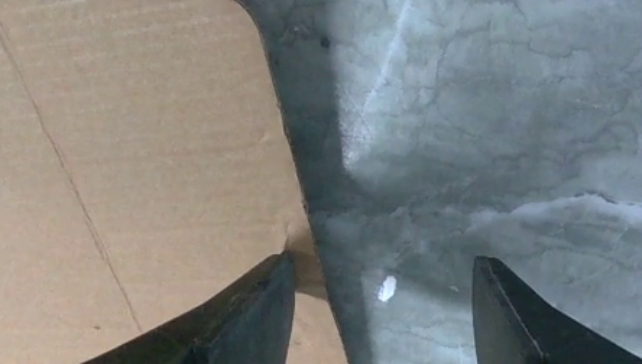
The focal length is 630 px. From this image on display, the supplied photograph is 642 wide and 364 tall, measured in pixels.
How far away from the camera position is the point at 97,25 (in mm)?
150

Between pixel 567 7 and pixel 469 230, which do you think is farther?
pixel 469 230

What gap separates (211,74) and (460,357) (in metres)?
0.094

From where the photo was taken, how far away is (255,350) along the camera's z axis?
109 millimetres

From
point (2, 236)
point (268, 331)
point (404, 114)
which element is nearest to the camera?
point (268, 331)

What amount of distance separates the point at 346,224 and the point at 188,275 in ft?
0.151

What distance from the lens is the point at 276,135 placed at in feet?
0.500

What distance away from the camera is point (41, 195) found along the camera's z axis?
0.571 ft

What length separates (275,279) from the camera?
12.5 centimetres

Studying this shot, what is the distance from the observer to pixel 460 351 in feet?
0.525

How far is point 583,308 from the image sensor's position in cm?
14.3

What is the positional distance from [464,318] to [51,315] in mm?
118

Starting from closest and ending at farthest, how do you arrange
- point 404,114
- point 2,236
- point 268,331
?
point 268,331, point 404,114, point 2,236

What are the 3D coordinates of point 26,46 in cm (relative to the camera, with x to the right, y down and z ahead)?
(-6.7, -3.1, 15.7)

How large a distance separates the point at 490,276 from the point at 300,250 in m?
0.059

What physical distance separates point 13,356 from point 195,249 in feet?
0.252

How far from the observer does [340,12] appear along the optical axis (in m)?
0.140

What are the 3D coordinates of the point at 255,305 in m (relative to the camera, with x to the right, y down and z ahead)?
(-0.011, 0.021, 0.110)

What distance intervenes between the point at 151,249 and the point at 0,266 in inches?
1.86

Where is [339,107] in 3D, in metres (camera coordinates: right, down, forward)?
(0.005, -0.017, 0.148)

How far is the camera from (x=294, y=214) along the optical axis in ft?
0.523
